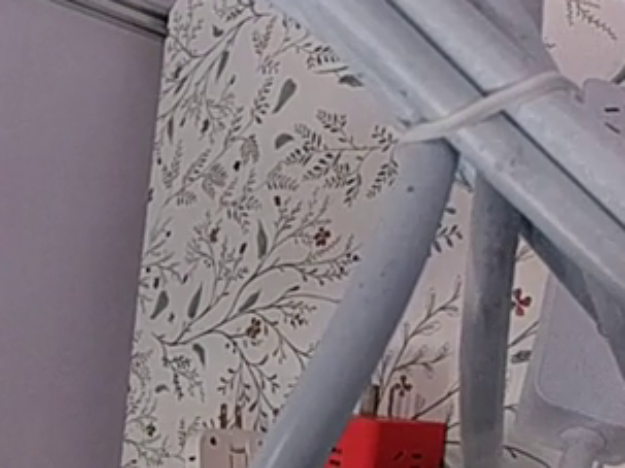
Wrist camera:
In three-dimensional space, how far apart are pixel (236, 176) and pixel (405, 23)? (in mm)
505

Which has the larger depth value, pixel (405, 23) or pixel (75, 240)?
pixel (75, 240)

I need to know if pixel (11, 297) is closer than 500 mm to the camera. Answer yes or no.
No.

Tell me the distance between pixel (411, 48) and pixel (223, 378). (in mm)
478

